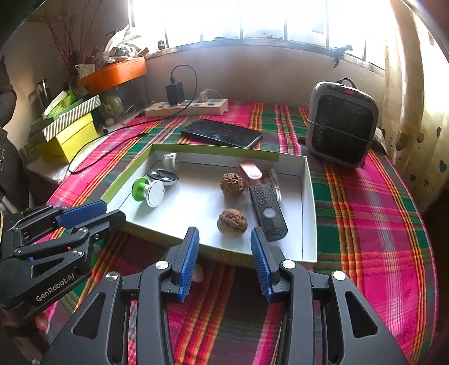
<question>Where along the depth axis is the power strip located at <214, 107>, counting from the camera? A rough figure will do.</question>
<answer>Maybe 16 inches.</answer>
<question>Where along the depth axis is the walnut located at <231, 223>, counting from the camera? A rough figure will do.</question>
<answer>Maybe 6 inches.</answer>
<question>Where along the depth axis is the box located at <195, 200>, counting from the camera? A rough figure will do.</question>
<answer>Maybe 9 inches.</answer>
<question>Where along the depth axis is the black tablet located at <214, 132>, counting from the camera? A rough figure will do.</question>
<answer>Maybe 13 inches.</answer>
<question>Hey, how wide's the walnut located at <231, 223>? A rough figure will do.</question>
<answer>Approximately 1 inch.</answer>
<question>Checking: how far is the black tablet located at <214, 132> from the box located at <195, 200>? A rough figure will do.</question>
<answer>roughly 7 inches</answer>
